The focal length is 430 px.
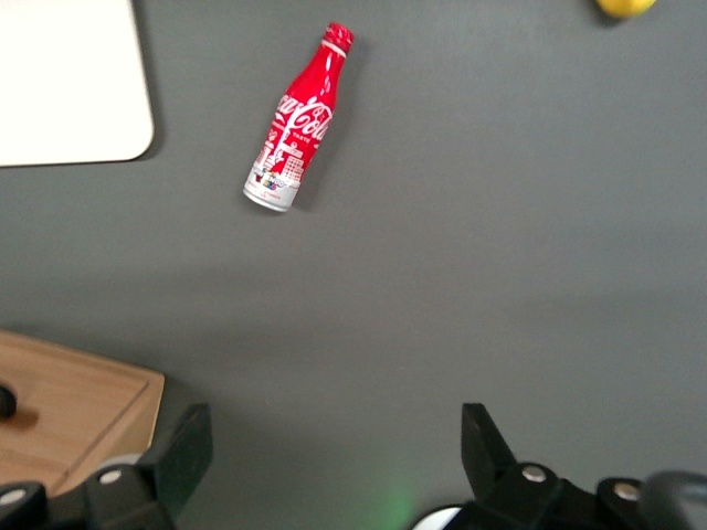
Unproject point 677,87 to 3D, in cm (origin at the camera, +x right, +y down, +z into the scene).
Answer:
(34.4, -19.2, 45.4)

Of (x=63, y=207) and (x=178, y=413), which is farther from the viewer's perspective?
(x=178, y=413)

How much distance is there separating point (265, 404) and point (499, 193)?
39.1 cm

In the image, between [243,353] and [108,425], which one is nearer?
[108,425]

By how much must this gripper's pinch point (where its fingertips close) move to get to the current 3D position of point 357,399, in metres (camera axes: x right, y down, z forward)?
(0.008, 0.121, 0.400)

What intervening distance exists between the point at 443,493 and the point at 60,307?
56.3 centimetres

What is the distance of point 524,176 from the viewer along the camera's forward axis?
47.6cm

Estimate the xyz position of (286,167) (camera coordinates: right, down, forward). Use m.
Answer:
(-0.070, -0.096, 0.416)

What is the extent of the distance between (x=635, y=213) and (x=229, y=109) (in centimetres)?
47.4

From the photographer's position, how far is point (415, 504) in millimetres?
611

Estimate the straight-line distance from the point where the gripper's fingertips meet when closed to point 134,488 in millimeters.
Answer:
71

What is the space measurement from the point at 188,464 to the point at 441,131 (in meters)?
0.416

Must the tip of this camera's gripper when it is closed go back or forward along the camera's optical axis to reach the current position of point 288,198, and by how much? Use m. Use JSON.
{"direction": "forward", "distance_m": 0.278}

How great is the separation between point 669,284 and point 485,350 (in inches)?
9.48

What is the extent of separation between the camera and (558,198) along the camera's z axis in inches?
19.09

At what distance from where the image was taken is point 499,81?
1.462 ft

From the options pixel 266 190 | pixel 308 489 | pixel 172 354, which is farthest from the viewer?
pixel 308 489

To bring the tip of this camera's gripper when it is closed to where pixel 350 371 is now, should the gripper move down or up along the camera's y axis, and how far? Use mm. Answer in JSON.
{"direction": "down", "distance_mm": 82}

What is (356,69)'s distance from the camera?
1.435ft

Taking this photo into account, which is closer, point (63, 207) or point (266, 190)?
point (266, 190)

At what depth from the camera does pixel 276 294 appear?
0.508 metres

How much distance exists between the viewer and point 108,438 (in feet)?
1.366

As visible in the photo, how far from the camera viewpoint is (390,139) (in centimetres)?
45.9

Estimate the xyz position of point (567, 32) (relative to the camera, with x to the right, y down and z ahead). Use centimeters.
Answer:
(21.5, -24.1, 43.4)

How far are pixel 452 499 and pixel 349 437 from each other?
18.6cm

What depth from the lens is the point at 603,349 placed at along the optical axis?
0.546m

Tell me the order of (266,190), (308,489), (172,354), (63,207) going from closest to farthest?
(266,190) → (63,207) → (172,354) → (308,489)
